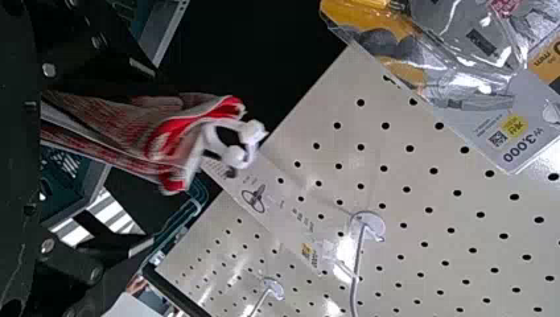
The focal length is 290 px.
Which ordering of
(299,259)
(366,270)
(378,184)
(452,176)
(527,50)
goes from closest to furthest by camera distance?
(527,50) → (452,176) → (378,184) → (366,270) → (299,259)

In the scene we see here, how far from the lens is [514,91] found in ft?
0.462

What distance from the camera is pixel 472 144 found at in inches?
6.04

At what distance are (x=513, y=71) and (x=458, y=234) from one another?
0.587ft

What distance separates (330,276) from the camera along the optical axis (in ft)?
1.119

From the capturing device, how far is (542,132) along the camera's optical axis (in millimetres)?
143

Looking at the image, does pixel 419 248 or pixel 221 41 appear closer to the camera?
pixel 419 248

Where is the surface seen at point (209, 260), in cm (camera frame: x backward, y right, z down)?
(-40.8, -10.2, 14.8)

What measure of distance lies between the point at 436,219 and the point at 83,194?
1.293 feet

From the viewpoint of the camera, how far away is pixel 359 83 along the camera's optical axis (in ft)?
0.783

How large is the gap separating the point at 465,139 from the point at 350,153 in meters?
0.119

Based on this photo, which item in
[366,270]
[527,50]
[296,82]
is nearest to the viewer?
[527,50]

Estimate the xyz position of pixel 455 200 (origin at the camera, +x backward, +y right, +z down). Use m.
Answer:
(-0.252, 0.155, 0.038)

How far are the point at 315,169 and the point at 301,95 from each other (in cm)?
7.7

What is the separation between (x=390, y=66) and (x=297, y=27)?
14.9 cm

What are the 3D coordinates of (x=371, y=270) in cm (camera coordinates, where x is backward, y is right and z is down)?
(-31.6, 10.2, 12.5)

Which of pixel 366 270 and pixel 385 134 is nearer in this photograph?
pixel 385 134

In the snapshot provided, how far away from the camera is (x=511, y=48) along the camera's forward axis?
134 mm

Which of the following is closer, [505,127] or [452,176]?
[505,127]

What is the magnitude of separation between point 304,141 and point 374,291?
19.7cm

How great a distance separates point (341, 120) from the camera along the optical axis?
10.12 inches

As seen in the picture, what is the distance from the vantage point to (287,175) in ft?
0.986

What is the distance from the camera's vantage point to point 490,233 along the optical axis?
25.4 centimetres
